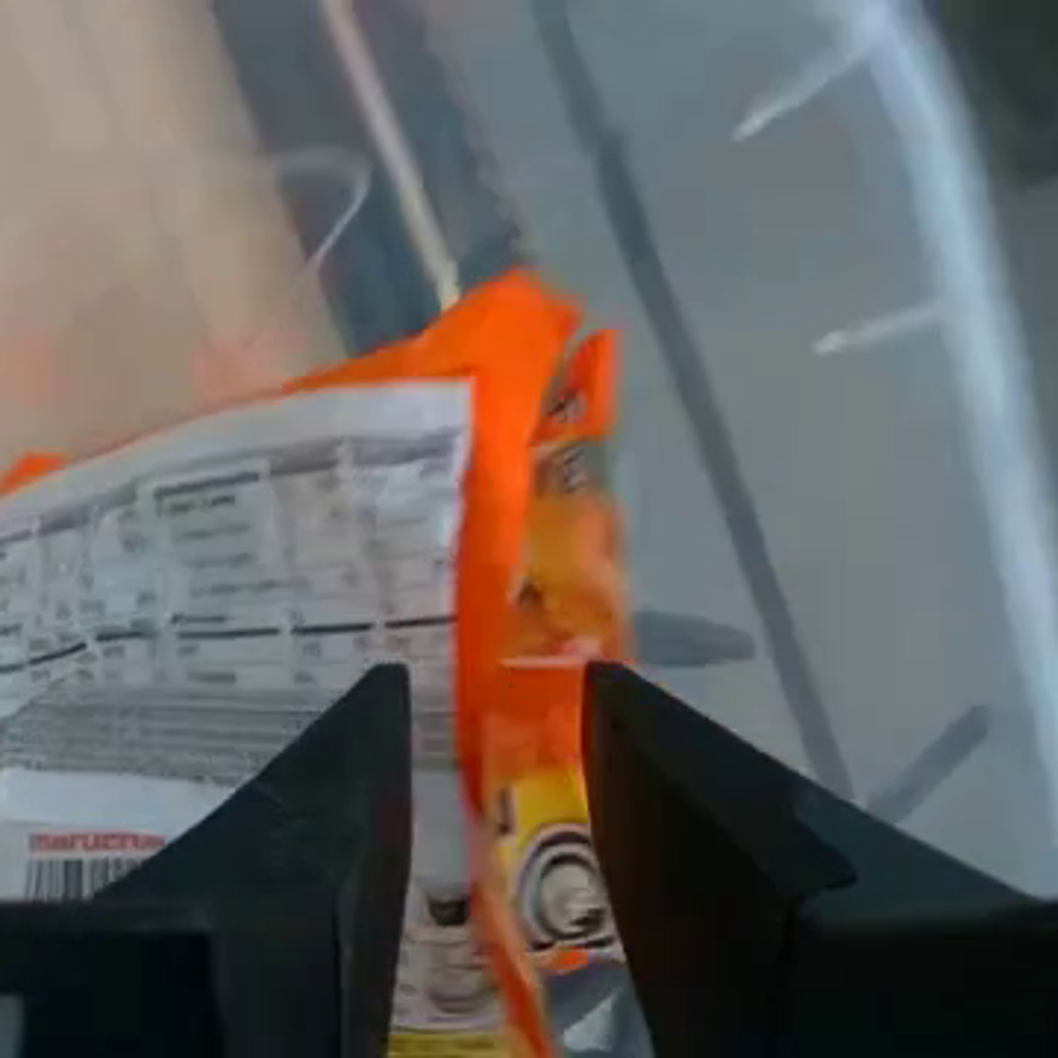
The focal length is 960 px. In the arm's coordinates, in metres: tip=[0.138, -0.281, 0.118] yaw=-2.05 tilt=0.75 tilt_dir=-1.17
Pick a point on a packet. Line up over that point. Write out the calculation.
Packet: pixel (354, 524)
Where the gripper would land: (462, 702)
Gap right in the picture: about -0.010 m
Gap up in the picture: about 0.023 m
Picture right, in the arm's axes = (cos(yaw), sin(yaw)) = (cos(-2.05), sin(-2.05)) = (-0.461, -0.887)
Picture up, in the arm's axes = (-sin(yaw), cos(yaw)) = (0.887, -0.461)
Move = gap right * picture right + gap up * picture up = -0.010 * (-0.461, -0.887) + 0.023 * (0.887, -0.461) = (0.025, -0.002) m
Target = tip + move = (0.138, -0.281) + (0.025, -0.002) = (0.163, -0.283) m
Distance to move = sqrt(0.025^2 + (-0.002)^2) = 0.025 m
Lined up already (within 0.02 m)? 0.025 >= 0.02, so no
